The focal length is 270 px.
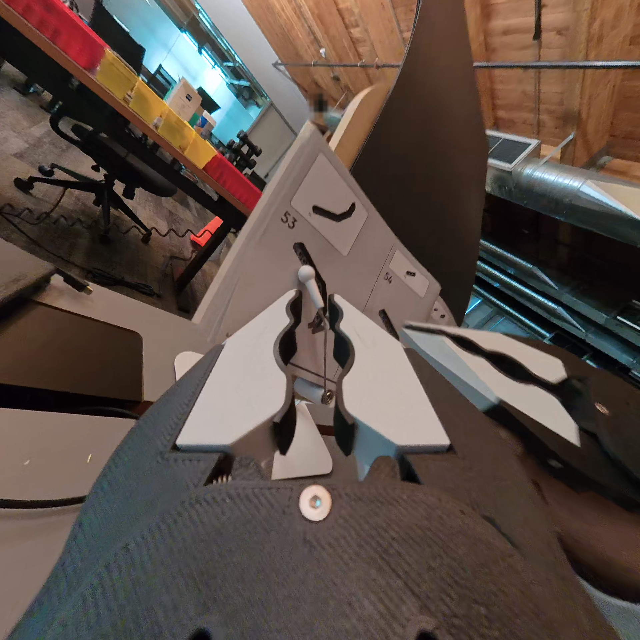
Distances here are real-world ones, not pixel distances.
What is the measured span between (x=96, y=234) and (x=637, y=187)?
151.94 inches

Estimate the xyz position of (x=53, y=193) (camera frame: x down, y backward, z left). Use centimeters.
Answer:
(-77.8, -164.6, 163.4)

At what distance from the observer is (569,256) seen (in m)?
3.87

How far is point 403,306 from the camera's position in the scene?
22.5 centimetres

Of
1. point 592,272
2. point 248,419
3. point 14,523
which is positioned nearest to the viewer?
point 248,419

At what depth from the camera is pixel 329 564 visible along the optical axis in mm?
43

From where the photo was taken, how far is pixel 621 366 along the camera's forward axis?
181.55 inches

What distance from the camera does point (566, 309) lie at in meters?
4.46

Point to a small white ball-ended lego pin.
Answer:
(311,284)

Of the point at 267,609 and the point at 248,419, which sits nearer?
the point at 267,609

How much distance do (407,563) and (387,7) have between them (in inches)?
195.15

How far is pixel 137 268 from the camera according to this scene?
5.697 ft

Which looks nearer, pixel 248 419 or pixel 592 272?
pixel 248 419

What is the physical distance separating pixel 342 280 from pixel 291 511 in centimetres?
14.5

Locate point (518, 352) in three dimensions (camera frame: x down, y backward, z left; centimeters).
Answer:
(2.1, -17.1, -12.6)

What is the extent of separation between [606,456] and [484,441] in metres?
0.13

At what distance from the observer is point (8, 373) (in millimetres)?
190

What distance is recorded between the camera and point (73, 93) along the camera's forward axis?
3.112 feet
